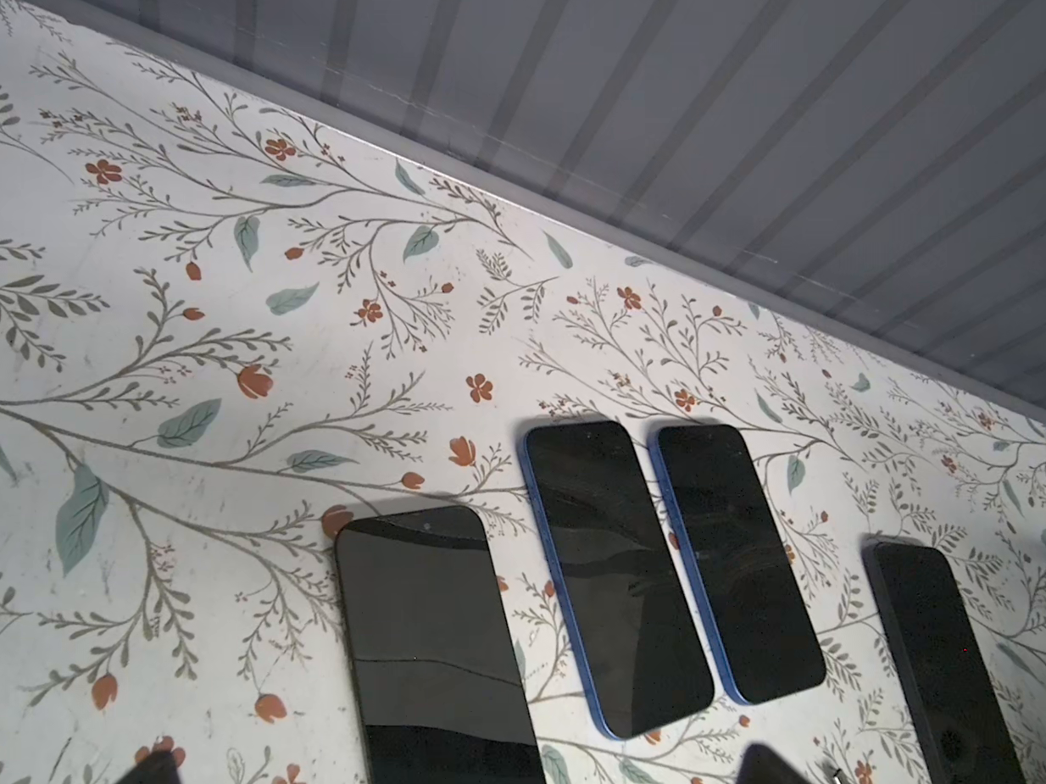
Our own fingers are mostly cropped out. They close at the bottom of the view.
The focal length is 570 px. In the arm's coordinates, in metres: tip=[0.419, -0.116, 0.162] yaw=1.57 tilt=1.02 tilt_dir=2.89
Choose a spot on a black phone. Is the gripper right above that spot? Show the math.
Black phone: pixel (452, 754)
Where the gripper would land: (314, 782)
Offset right in the image ~ 0.052 m
Offset up in the image ~ 0.009 m
Image right, in the arm's axes = (cos(yaw), sin(yaw)) = (cos(1.57), sin(1.57)) = (0.001, 1.000)
Image up, in the arm's axes = (-sin(yaw), cos(yaw)) = (-1.000, 0.001)
Move = offset right * image right + offset up * image up = 0.052 * (0.001, 1.000) + 0.009 * (-1.000, 0.001) = (-0.009, 0.052) m
Goal = tip + move = (0.419, -0.116) + (-0.009, 0.052) = (0.410, -0.064) m
Length of the move = sqrt((-0.009)**2 + 0.052**2) = 0.053 m
Lined up (within 0.02 m)? 0.053 >= 0.02, so no
